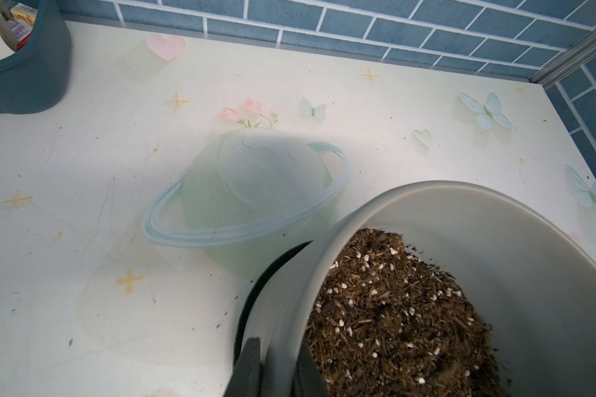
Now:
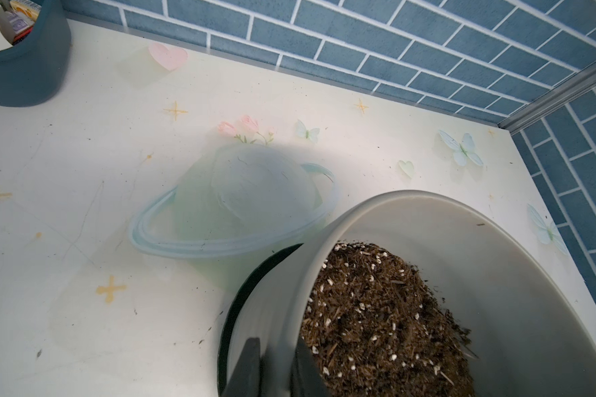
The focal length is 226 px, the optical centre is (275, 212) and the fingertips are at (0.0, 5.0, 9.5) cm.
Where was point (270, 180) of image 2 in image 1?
[277, 162]
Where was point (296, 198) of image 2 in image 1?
[304, 179]
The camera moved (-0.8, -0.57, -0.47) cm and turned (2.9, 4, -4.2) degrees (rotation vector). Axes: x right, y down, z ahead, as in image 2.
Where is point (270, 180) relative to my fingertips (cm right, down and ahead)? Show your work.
In image 1: (277, 162)
Lens distortion: small
Corrected for the turn = (277, 162) rotated by (-2.9, -4, 4.2) degrees = (264, 174)
Shift in x = 264 - 270 = -6 px, too small to triangulate
Estimated depth ≈ 30.9 cm
Right of the camera ≈ -0.6 cm
Down from the camera ≈ -4.1 cm
Offset = (right, down, depth) - fingertips = (-0.6, -4.1, 30.9) - (0.0, 5.0, 9.5) = (-0.6, -9.1, 21.4) cm
Between the fingers? no
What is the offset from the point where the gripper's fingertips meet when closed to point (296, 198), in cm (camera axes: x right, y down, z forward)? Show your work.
In image 1: (304, 179)
Lens distortion: small
Corrected for the turn = (304, 179) rotated by (-2.9, -4, 4.2) degrees = (290, 192)
Shift in x = 290 - 296 = -6 px, too small to triangulate
Estimated depth ≈ 31.1 cm
Right of the camera = (x - centre x) · depth / focal length = (296 - 275) · 31.1 / 226 = 2.9 cm
Down from the camera = (y - centre y) · depth / focal length = (198 - 212) · 31.1 / 226 = -1.9 cm
Offset = (right, down, depth) - fingertips = (2.9, -1.9, 31.1) - (0.0, 5.0, 9.5) = (2.9, -6.9, 21.6) cm
Between the fingers? no
